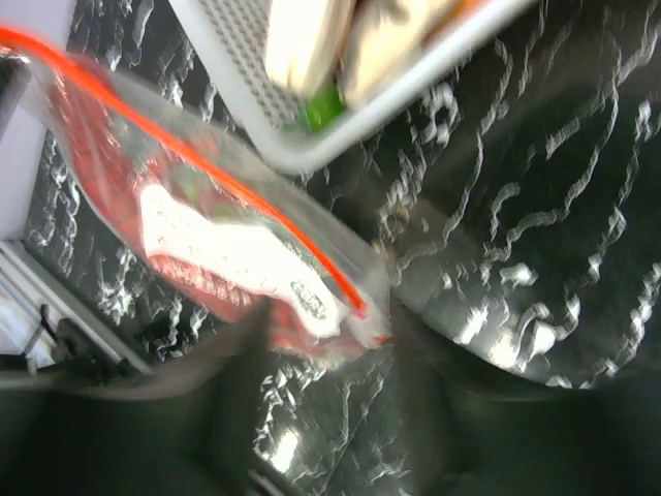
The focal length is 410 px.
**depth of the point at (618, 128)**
0.270 meters.

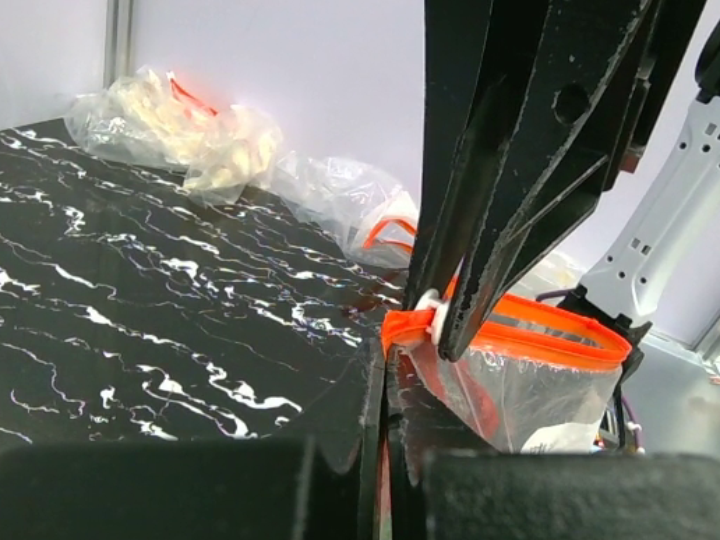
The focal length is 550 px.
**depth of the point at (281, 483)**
0.033 meters.

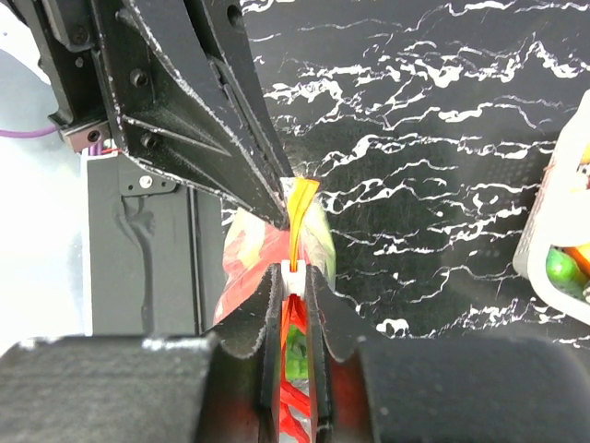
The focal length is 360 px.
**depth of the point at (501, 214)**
0.427 meters.

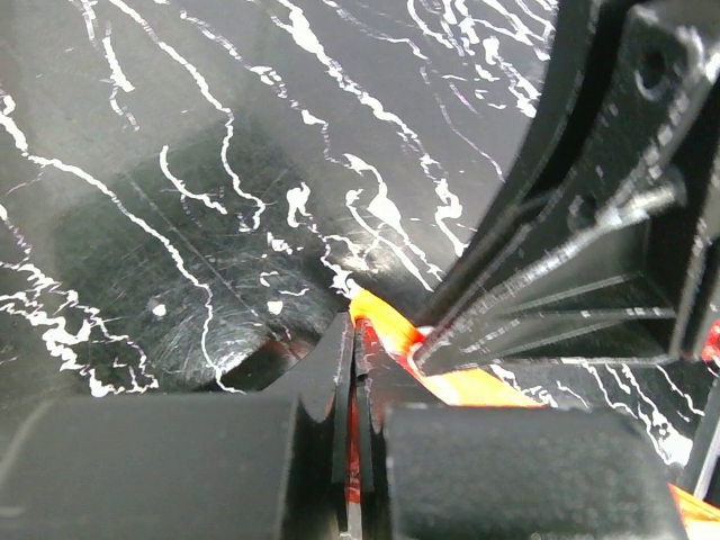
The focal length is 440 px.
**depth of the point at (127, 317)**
0.178 meters.

